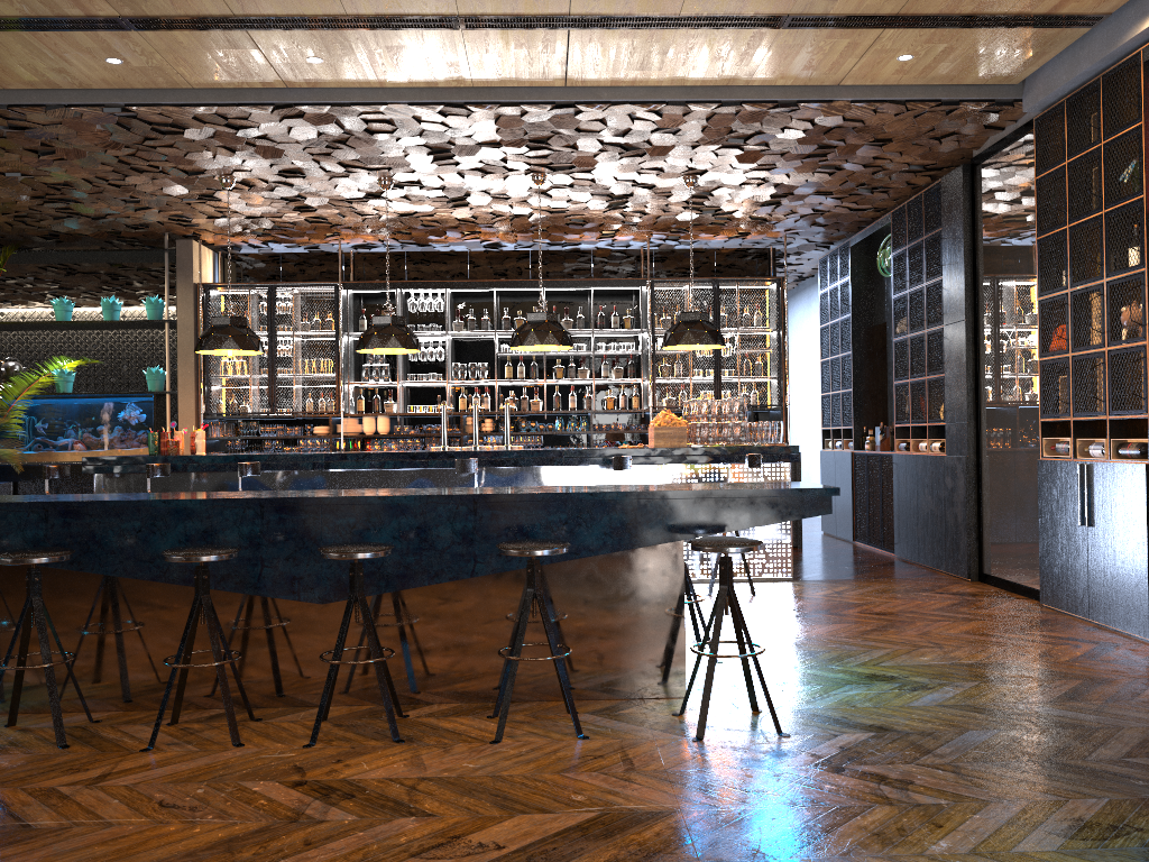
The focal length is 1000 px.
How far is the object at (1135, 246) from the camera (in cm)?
618.3
